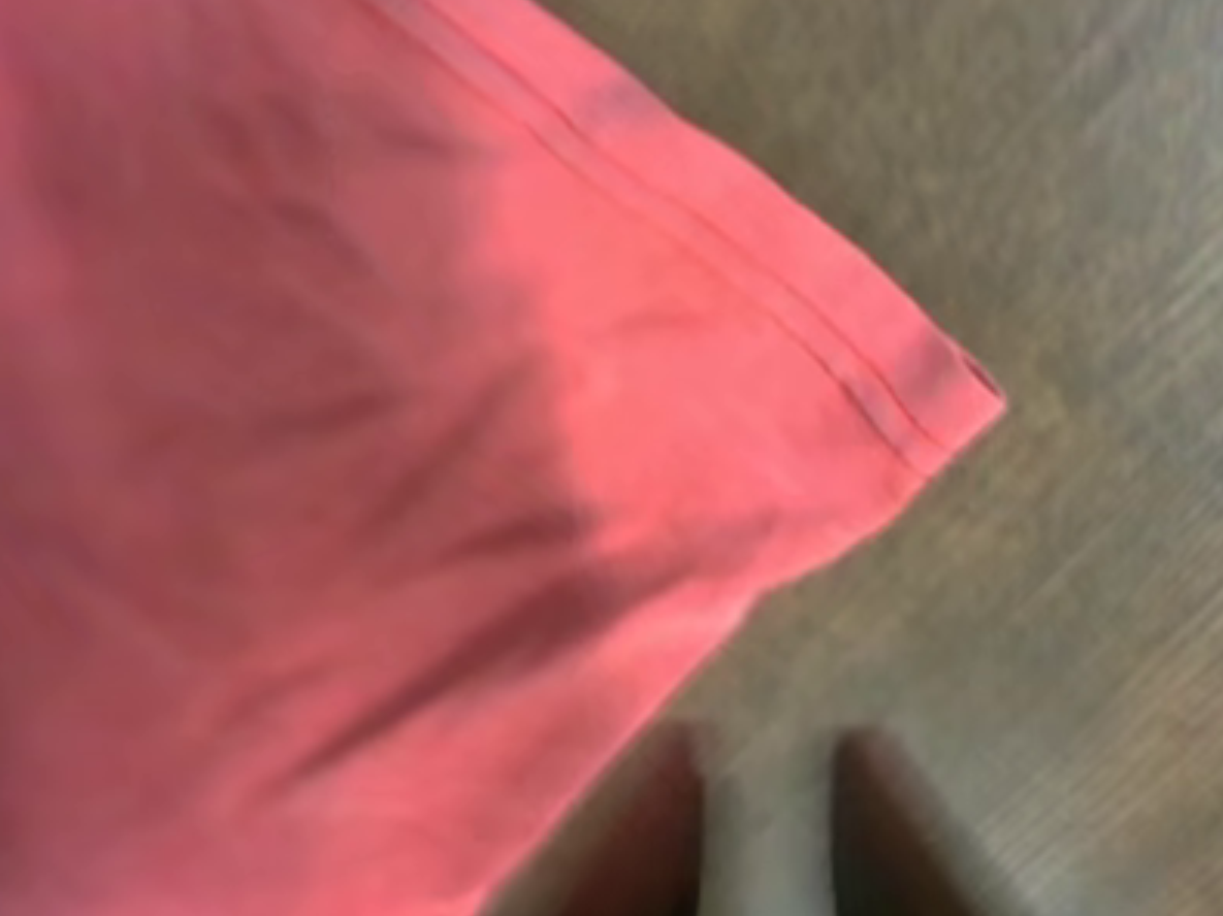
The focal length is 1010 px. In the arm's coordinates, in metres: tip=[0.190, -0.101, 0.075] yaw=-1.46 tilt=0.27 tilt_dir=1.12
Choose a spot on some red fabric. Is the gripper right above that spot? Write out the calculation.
Red fabric: pixel (348, 388)
Where the gripper would land: (875, 470)
Error right in the image ≈ -0.104 m
Error up in the image ≈ 0.007 m
Image right, in the arm's axes = (cos(yaw), sin(yaw)) = (cos(-1.46), sin(-1.46)) = (0.111, -0.994)
Image up, in the arm's axes = (-sin(yaw), cos(yaw)) = (0.994, 0.111)
Move = error right × image right + error up × image up = -0.104 × (0.111, -0.994) + 0.007 × (0.994, 0.111) = (-0.005, 0.104) m
New position = tip + move = (0.190, -0.101) + (-0.005, 0.104) = (0.185, 0.003) m
Length of the move = √((-0.005)² + 0.104²) = 0.104 m
Lined up (within 0.02 m)? 0.104 ≥ 0.02, so no
